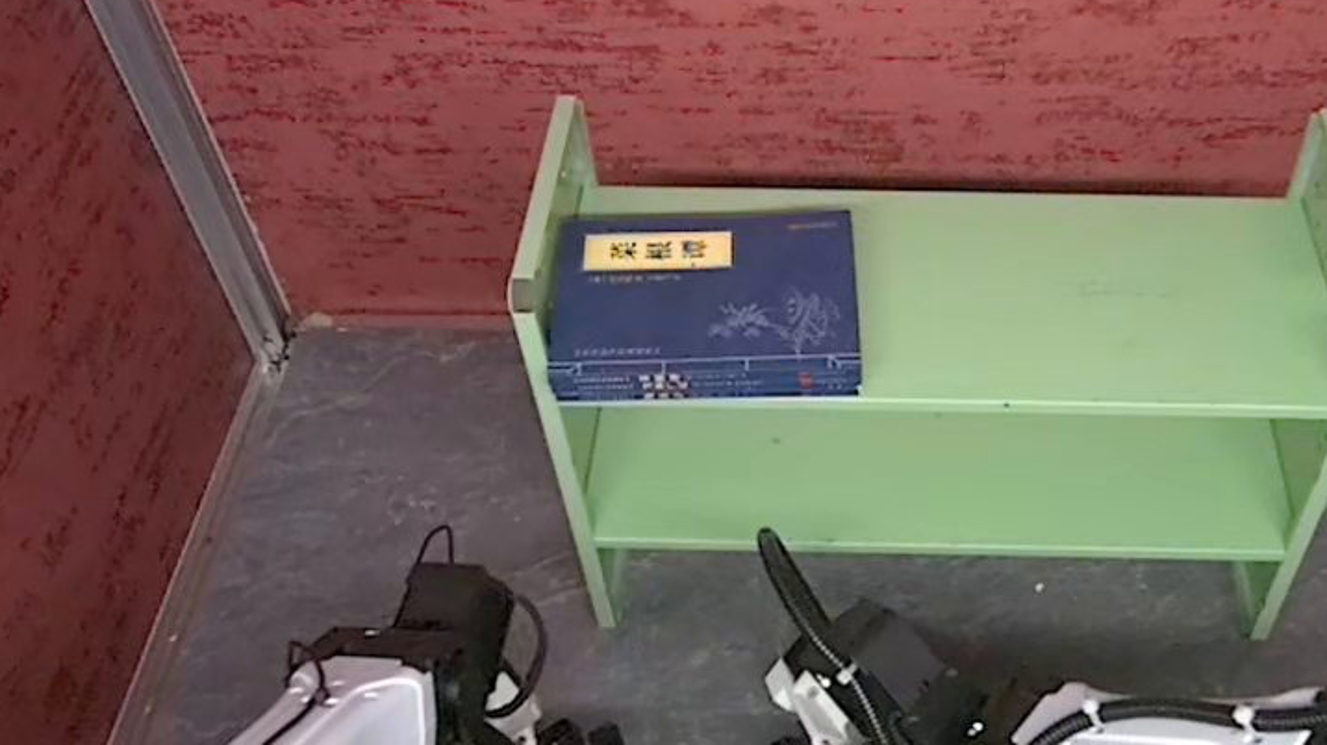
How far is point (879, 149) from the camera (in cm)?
111.3
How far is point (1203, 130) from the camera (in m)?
1.100
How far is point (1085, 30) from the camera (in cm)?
102.8
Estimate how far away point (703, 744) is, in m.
0.970
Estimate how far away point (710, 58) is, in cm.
104.5
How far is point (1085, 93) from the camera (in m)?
1.068
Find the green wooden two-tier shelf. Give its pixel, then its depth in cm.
(1036, 377), 82.0 cm
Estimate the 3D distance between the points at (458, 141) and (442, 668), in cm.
58.7
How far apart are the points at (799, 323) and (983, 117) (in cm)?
37.1
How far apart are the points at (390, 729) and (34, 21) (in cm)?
63.0
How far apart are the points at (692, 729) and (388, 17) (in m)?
0.588
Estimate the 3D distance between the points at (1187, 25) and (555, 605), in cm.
65.8
